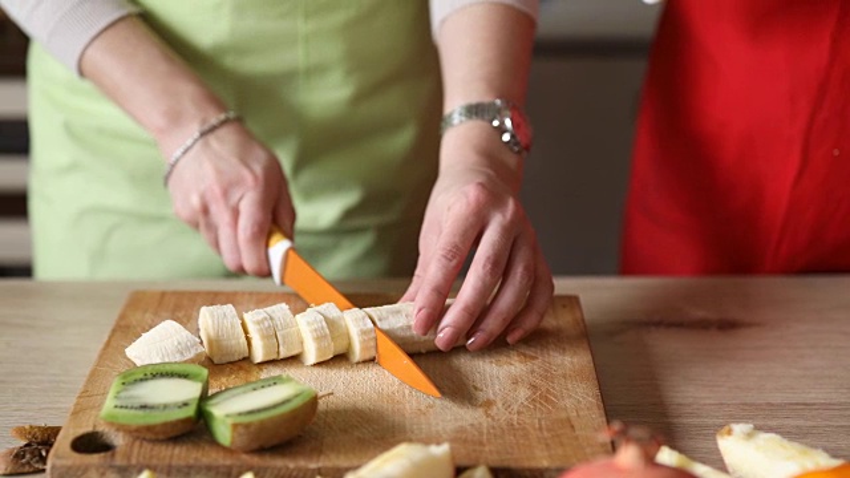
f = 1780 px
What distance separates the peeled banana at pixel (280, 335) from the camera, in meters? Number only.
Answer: 0.977
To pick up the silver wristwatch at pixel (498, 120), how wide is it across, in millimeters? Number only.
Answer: 25
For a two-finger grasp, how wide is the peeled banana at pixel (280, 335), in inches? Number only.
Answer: 1.1
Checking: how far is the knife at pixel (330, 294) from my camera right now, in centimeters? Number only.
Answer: 102.6
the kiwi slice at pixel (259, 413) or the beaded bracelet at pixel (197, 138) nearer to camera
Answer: kiwi slice
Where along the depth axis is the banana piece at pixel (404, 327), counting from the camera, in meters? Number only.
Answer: 0.993
